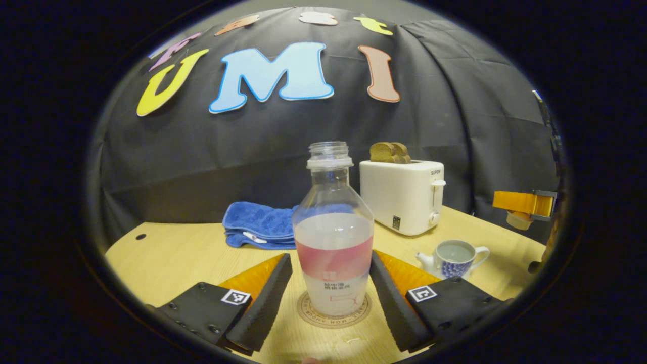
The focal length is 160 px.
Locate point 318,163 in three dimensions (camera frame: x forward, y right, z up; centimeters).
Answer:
(10.6, -0.5, 1.7)

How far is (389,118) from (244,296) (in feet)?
1.765

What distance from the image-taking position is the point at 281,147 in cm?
39.1

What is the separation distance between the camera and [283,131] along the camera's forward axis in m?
0.383

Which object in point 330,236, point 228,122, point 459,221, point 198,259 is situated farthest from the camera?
point 228,122

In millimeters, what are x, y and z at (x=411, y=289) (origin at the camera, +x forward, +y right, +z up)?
(64, 50, -68)

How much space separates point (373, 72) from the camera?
39.3 centimetres

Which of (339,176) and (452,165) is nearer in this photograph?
(339,176)

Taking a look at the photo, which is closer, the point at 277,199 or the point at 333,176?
the point at 333,176

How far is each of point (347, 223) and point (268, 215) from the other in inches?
13.11

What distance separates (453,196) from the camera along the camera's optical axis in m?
0.450

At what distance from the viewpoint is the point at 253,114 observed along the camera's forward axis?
14.19 inches

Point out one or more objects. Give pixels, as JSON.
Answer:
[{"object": "round coaster", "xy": [333, 322]}, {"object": "clear plastic water bottle", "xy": [333, 237]}]

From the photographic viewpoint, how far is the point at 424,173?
0.846 ft

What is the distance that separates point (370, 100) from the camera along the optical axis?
41.1cm

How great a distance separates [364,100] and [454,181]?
439 millimetres

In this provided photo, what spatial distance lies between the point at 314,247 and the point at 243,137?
38.8 cm

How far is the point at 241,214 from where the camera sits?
0.368 m
